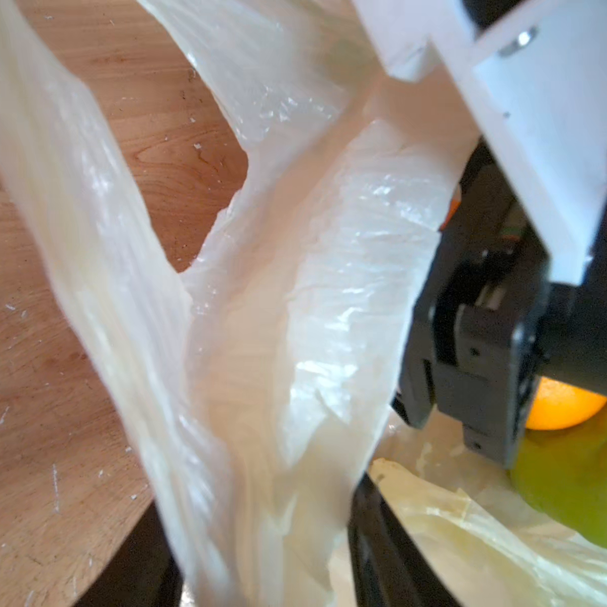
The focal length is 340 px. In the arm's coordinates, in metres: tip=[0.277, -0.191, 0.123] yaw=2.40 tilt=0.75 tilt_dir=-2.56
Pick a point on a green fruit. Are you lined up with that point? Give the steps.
Green fruit: at (594, 488)
Where the gripper would land, going straight down: (221, 437)
Error right in the image ≈ 0.174 m
Error up in the image ≈ -0.021 m
Image right, in the arm's axes = (cos(yaw), sin(yaw)) = (cos(2.40), sin(2.40)) = (-0.737, 0.675)
Image up, in the arm's axes = (-sin(yaw), cos(yaw)) = (-0.675, -0.737)
Move = error right × image right + error up × image up = 0.174 × (-0.737, 0.675) + (-0.021) × (-0.675, -0.737) = (-0.114, 0.133) m
New position = tip + move = (0.277, -0.191) + (-0.114, 0.133) = (0.163, -0.058) m
Length of the move = √((-0.114)² + 0.133²) = 0.175 m
Lined up (within 0.02 m)? 0.175 ≥ 0.02, so no
